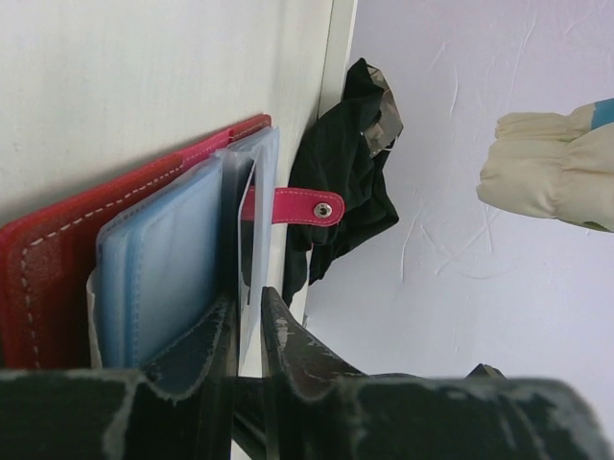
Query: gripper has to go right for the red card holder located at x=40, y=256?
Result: No.
